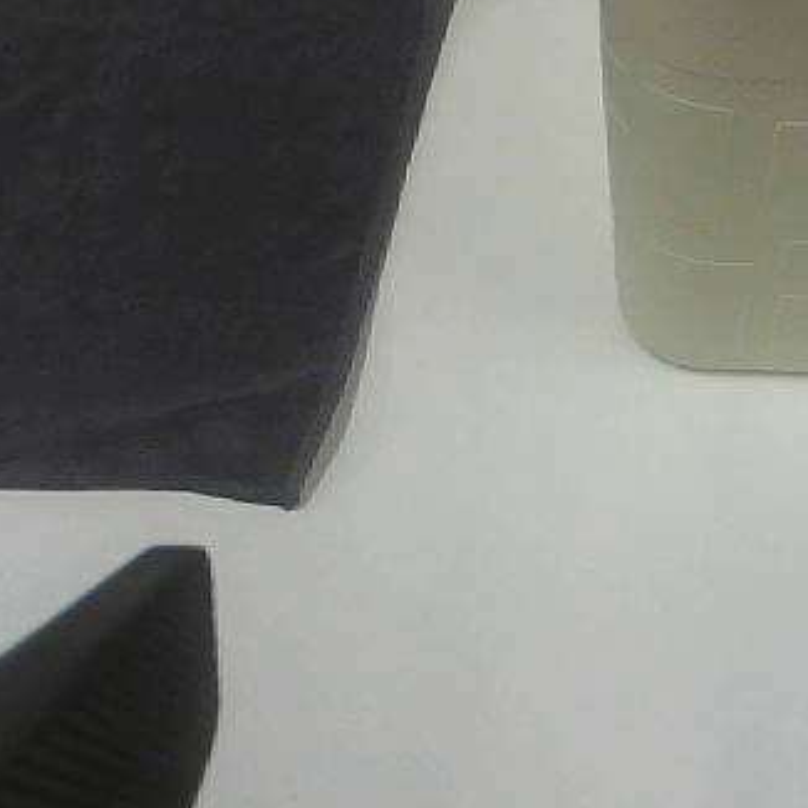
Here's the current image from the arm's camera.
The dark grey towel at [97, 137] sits 44.9 cm from the gripper's fingertips.
